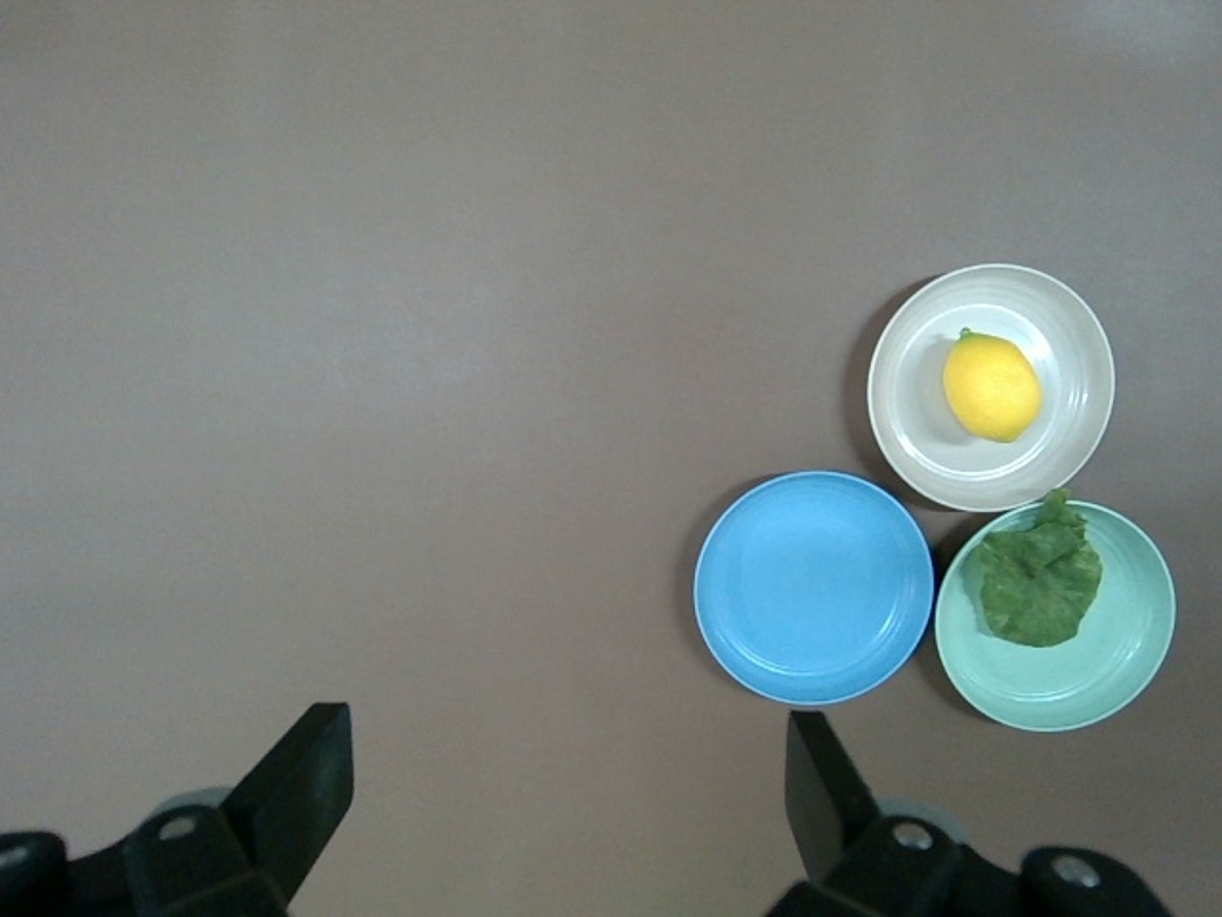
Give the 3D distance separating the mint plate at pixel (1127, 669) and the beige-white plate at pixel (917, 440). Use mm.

approx. 271 millimeters

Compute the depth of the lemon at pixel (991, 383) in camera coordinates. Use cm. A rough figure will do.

approx. 55 centimeters

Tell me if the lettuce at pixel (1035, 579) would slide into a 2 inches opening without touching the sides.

nope

